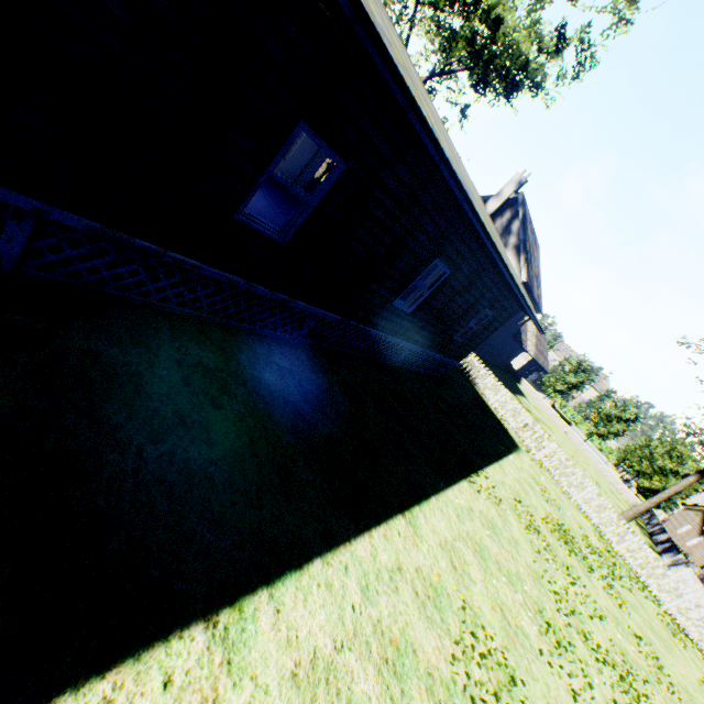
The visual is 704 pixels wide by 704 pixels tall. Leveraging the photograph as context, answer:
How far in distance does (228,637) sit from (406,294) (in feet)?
53.3

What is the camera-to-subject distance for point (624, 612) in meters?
11.3

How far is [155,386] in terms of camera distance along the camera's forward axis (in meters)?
4.56

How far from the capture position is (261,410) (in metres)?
5.70

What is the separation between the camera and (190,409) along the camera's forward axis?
185 inches

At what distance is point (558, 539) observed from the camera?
11625 millimetres

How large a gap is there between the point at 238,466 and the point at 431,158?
4.79m

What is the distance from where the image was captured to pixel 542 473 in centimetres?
1739

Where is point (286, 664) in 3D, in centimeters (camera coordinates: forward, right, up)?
(335, -62, -298)

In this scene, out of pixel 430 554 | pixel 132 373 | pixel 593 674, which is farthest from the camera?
pixel 593 674

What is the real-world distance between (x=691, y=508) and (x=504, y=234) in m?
48.5

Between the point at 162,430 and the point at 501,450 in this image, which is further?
the point at 501,450

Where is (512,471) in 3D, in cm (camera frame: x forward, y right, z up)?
(1372, 624, -465)

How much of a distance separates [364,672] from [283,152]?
249 inches

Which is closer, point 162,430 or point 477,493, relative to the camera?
point 162,430

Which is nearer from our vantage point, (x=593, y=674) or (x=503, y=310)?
(x=593, y=674)

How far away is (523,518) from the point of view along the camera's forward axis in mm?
10812

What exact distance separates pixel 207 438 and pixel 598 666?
970 centimetres

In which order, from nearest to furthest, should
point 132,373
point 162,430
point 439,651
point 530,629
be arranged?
1. point 162,430
2. point 132,373
3. point 439,651
4. point 530,629

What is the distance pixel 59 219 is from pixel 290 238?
9.88 ft

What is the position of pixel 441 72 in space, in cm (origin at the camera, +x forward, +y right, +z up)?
(2630, 670, 2091)

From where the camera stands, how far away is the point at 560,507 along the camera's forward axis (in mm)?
15062

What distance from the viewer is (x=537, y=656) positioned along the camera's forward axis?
6.30 m
